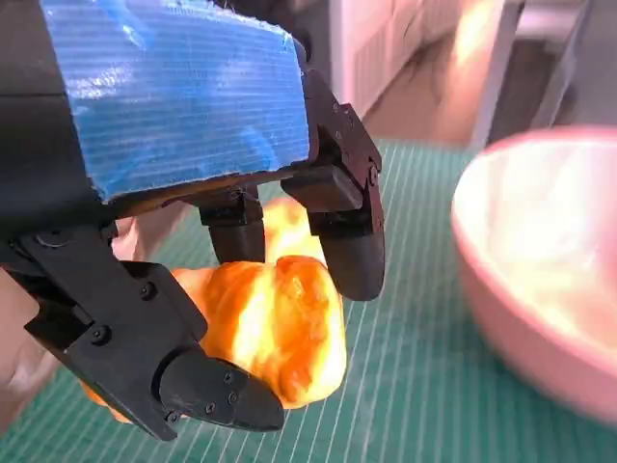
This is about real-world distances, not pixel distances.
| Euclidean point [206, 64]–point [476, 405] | 24.2 cm |
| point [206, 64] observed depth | 6.4 cm |
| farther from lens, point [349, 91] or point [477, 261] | Point [349, 91] |
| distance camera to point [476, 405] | 22.7 cm |
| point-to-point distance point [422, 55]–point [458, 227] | 225.6 cm |
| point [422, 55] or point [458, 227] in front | Point [458, 227] |
